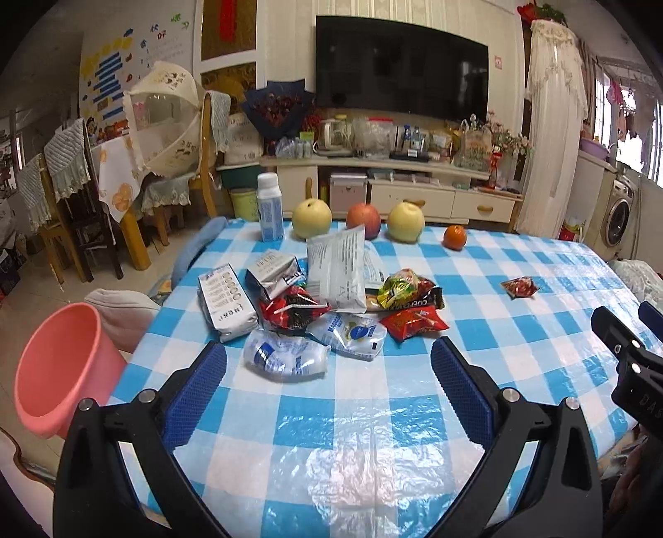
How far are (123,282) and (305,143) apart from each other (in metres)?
1.322

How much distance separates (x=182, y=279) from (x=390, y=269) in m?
0.365

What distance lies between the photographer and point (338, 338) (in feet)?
0.927

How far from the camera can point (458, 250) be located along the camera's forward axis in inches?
19.13

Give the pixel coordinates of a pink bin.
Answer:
(62,368)

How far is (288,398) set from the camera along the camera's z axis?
0.766 ft

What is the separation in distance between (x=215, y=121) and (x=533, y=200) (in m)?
2.145

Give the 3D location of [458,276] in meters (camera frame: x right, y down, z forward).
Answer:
(0.234, 0.011, 0.411)

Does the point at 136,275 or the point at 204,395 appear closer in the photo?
the point at 204,395

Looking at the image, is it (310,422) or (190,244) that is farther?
(190,244)

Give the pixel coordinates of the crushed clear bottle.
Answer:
[286, 360]

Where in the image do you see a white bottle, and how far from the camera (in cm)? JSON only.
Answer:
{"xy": [269, 213], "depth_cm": 47.6}

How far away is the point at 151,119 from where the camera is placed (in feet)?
3.572

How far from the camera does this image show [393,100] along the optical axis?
1.350 metres

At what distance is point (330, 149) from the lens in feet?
4.493

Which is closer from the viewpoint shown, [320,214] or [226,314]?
[226,314]

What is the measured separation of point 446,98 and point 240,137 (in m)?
1.409

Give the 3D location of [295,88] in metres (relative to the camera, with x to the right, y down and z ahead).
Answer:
(-0.207, -1.153, 1.299)

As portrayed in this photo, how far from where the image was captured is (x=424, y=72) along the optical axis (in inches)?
47.41

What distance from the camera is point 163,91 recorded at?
0.790 meters
